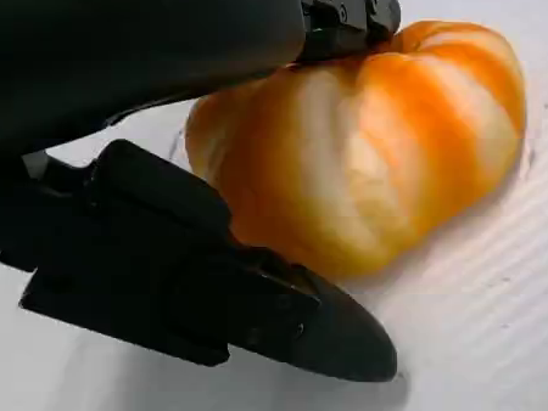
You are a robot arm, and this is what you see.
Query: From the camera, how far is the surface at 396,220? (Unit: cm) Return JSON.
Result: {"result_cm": 12.5}
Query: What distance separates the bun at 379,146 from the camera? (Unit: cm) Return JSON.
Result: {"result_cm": 12.2}
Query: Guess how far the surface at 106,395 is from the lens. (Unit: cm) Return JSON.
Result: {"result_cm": 16.6}
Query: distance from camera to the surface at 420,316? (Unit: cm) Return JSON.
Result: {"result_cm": 13.0}
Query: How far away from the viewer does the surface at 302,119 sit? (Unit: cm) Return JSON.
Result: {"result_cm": 12.3}
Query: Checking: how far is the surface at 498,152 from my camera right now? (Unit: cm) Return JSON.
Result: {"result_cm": 12.7}
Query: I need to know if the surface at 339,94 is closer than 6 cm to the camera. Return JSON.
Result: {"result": false}
